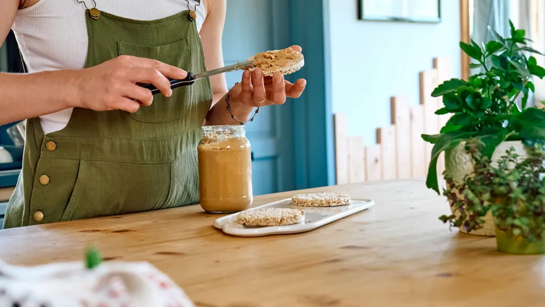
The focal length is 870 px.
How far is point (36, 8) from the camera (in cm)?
137.4
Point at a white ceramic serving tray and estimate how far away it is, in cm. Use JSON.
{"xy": [307, 225], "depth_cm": 115.6}
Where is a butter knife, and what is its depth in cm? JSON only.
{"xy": [196, 77], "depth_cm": 134.4}
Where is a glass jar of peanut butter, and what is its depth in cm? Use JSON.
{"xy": [224, 169], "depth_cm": 130.3}
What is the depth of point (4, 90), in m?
1.277
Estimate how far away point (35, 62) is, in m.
1.422
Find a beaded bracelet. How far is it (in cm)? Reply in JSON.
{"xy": [233, 115], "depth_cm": 153.1}
